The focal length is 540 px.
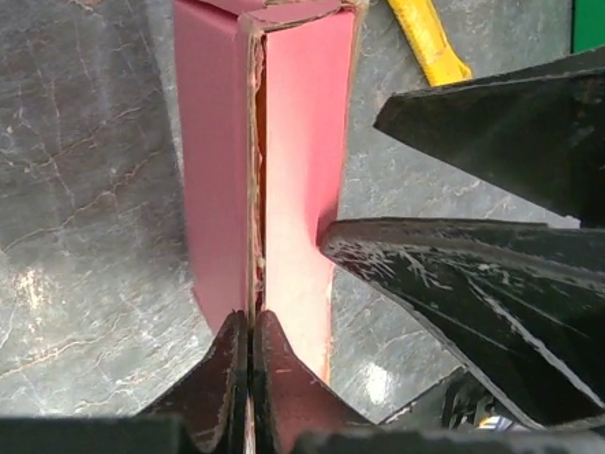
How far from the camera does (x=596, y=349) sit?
0.455 ft

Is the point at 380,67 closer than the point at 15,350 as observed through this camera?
No

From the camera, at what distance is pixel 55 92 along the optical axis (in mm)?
181

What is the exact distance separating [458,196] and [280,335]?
321mm

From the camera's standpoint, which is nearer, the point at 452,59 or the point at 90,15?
the point at 90,15

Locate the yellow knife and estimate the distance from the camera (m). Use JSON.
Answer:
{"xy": [422, 8], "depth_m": 0.297}

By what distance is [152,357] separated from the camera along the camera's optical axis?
0.241m

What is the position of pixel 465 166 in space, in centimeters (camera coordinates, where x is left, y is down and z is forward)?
(-5.5, -2.0, 18.9)

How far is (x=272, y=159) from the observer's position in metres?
0.130

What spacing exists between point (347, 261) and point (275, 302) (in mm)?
23

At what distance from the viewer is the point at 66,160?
190 millimetres

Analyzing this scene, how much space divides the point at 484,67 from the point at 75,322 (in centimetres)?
31.9

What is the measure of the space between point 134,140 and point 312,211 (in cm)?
9.5

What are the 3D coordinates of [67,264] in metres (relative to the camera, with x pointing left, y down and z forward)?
(0.091, 0.015, 0.200)

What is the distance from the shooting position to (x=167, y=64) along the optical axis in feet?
0.690

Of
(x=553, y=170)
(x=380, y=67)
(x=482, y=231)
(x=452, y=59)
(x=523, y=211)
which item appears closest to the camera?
(x=482, y=231)

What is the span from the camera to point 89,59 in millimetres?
187

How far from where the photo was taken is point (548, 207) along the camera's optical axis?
7.55 inches
